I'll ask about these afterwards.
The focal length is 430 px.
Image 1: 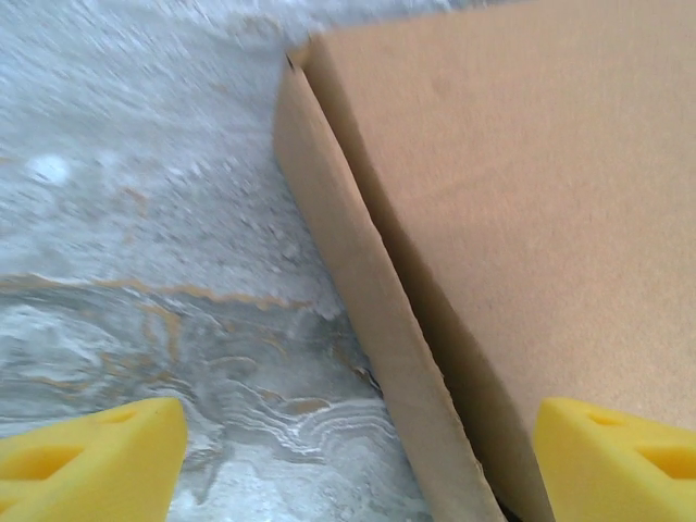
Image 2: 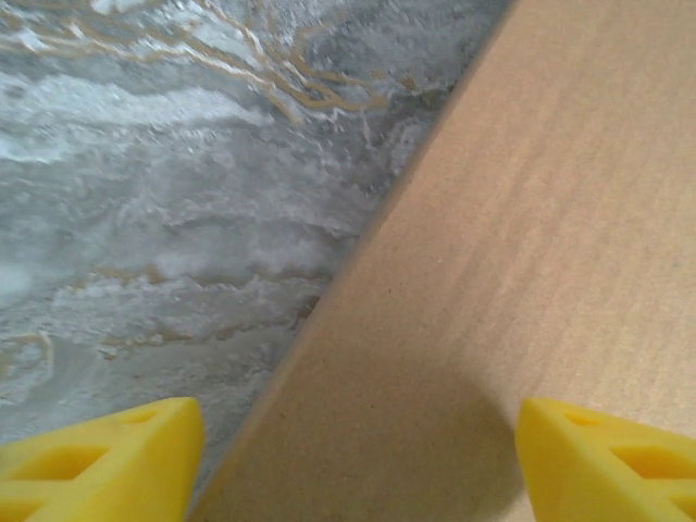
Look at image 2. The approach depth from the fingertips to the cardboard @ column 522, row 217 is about 0.03 m.
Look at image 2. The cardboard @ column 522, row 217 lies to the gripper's right.
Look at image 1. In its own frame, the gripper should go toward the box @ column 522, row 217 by 0.05 m right and 0.03 m up.
